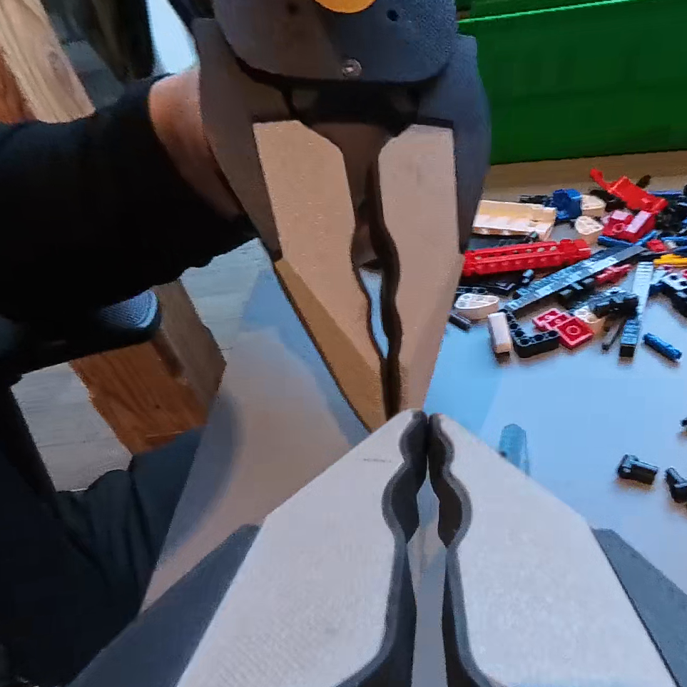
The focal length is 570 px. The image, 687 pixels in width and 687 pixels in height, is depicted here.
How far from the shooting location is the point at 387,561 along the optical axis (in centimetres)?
8.5

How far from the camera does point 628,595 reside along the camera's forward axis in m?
0.072

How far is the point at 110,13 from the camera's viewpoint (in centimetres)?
124.0

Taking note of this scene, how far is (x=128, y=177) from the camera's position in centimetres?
34.0

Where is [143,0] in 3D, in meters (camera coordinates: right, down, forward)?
(-0.327, -0.571, 1.241)

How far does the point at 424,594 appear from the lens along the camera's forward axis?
0.202 m

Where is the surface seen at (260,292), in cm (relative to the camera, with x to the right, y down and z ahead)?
(-5.2, -2.9, 42.8)

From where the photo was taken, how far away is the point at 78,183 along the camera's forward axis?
35.9cm

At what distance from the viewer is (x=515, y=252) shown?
376mm

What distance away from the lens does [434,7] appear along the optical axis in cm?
20.8

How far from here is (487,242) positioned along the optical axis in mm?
412
